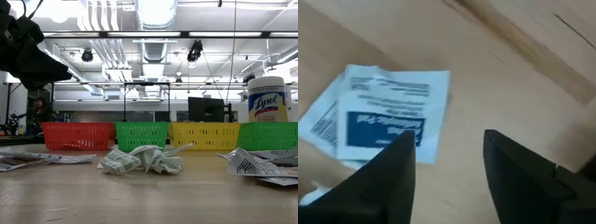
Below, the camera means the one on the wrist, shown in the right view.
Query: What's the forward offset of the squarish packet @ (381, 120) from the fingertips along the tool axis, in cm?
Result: 3.1 centimetres
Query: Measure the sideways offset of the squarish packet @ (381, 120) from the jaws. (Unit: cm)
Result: 3.4 centimetres to the left
